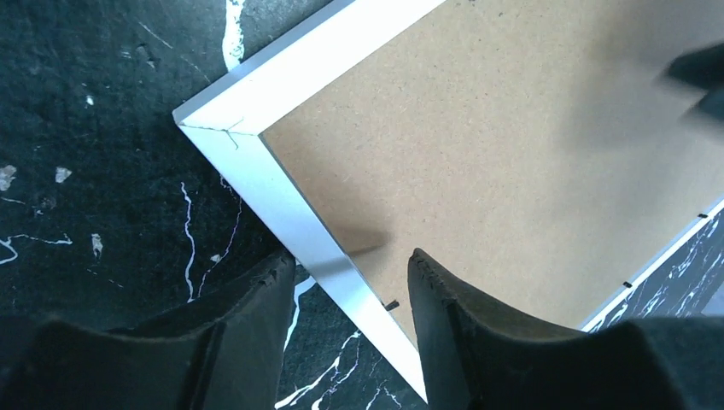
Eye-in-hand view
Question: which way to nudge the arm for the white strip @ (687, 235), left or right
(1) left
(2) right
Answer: (2)

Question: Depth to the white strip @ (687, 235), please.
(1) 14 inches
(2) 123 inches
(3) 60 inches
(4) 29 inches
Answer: (1)

